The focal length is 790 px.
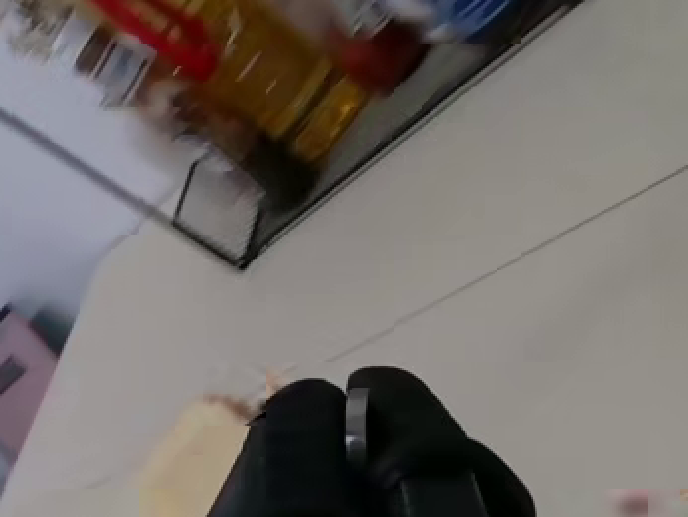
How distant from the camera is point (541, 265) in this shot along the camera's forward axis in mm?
328

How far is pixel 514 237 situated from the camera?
1.159 feet

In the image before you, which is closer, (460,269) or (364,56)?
(460,269)

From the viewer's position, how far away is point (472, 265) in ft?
1.201

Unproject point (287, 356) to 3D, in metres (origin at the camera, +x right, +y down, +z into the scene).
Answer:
(-0.033, 0.057, 0.453)

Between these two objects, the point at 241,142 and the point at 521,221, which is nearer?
the point at 521,221

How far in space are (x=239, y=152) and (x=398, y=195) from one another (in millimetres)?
128

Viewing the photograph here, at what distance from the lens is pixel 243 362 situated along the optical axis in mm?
494

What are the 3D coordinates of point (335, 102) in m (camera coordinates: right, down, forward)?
(-0.008, -0.107, 0.554)

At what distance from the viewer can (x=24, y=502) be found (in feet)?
2.259

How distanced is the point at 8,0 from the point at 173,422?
0.359 metres

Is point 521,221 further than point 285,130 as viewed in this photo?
No

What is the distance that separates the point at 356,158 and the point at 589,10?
6.71 inches

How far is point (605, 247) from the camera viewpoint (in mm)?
307

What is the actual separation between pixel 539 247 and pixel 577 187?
3.0cm

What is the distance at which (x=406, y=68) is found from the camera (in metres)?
0.531

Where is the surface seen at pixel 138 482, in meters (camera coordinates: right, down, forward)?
(-0.142, 0.154, 0.519)

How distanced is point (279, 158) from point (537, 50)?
0.185 metres

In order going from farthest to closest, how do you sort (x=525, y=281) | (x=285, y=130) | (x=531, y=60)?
1. (x=285, y=130)
2. (x=531, y=60)
3. (x=525, y=281)

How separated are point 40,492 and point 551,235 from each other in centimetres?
53.5

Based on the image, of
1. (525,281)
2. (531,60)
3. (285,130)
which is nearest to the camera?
(525,281)

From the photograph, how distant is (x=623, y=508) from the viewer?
23.5 centimetres

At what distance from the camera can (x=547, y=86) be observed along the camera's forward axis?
406 millimetres
